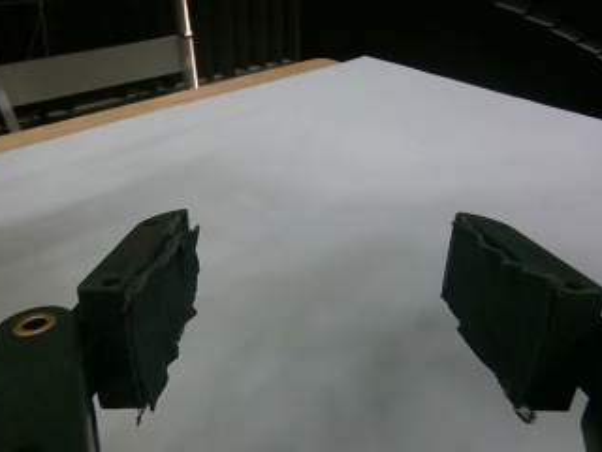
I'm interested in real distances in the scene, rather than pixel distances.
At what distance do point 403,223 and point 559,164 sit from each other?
191 mm

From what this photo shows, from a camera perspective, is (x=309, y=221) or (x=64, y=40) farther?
(x=64, y=40)

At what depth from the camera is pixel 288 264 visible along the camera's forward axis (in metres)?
0.274

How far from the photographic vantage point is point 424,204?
335 millimetres

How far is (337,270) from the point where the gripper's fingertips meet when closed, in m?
0.160

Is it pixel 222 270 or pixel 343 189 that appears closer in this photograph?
pixel 222 270

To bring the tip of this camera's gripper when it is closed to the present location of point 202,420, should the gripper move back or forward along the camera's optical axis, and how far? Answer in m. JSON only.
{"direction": "forward", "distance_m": 0.073}

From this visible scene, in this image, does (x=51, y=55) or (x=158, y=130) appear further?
(x=51, y=55)

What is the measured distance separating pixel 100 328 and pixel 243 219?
245 mm

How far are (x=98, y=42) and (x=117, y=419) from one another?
1.878 metres

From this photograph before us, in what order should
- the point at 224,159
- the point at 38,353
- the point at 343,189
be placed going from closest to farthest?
the point at 38,353, the point at 343,189, the point at 224,159

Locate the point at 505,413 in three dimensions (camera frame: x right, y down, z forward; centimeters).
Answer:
(9.6, 8.9, 19.6)

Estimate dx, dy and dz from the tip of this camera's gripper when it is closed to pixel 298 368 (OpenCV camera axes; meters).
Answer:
(-0.006, 0.066, 0.097)

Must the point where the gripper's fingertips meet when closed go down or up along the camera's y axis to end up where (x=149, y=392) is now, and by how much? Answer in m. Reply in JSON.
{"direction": "down", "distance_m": 0.024}

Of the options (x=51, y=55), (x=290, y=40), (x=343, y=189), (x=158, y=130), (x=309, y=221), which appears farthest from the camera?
(x=290, y=40)

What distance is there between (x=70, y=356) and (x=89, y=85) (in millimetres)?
1884

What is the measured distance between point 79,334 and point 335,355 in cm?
17.0

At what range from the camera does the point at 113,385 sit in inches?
2.83

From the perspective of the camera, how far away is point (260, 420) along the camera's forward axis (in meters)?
0.188

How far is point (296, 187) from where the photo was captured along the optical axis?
0.351 meters

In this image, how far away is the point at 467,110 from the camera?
0.495 meters

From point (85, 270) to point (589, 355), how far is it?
27.1 centimetres

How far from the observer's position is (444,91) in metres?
0.545

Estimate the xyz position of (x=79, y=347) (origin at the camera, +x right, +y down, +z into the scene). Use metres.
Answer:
(-0.035, 0.019, 0.062)

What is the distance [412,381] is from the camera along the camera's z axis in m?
0.208

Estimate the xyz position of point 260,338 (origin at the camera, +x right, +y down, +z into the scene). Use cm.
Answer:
(-2.3, 6.2, 22.6)

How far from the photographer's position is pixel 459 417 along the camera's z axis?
0.194 metres
